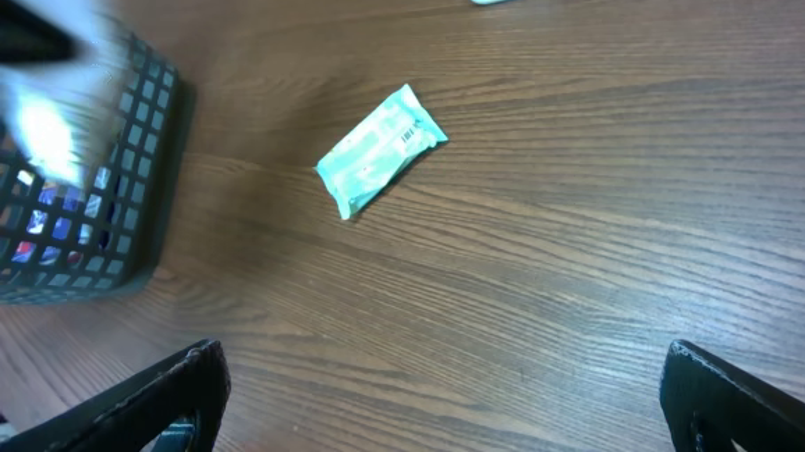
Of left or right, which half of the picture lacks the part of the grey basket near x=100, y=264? right
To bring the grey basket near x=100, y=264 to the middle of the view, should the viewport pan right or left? left
